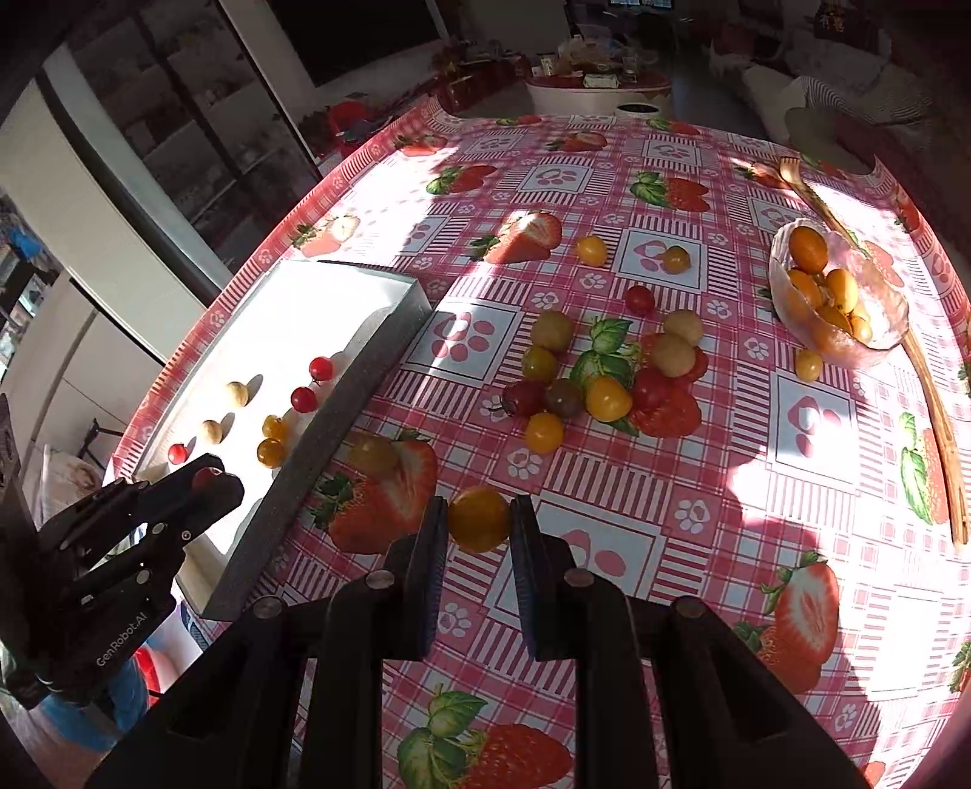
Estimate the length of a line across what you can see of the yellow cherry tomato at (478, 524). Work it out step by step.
True span ≈ 2.3 cm
Edges: (476, 485), (481, 553)
Span in the image = sqrt((481 - 476)^2 + (553 - 485)^2) = 68 px
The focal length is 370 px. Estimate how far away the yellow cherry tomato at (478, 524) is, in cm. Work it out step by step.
Distance = focal length * true span / span in the image = 370 * 2.3 / 68 = 12.5 cm
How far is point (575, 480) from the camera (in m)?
0.191
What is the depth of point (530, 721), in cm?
13.5
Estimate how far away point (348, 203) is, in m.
0.421
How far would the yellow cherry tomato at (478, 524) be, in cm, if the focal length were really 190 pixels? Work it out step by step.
Distance = focal length * true span / span in the image = 190 * 2.3 / 68 = 6.4 cm
